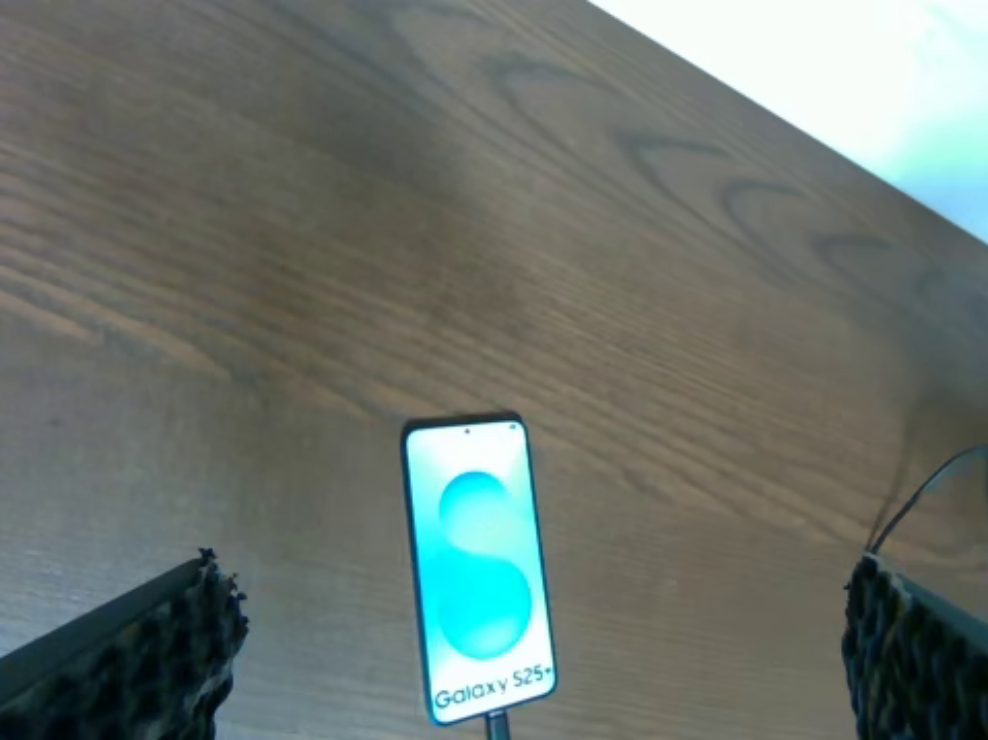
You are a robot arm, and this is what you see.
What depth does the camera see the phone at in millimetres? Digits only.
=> 373
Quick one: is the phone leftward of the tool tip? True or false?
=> True.
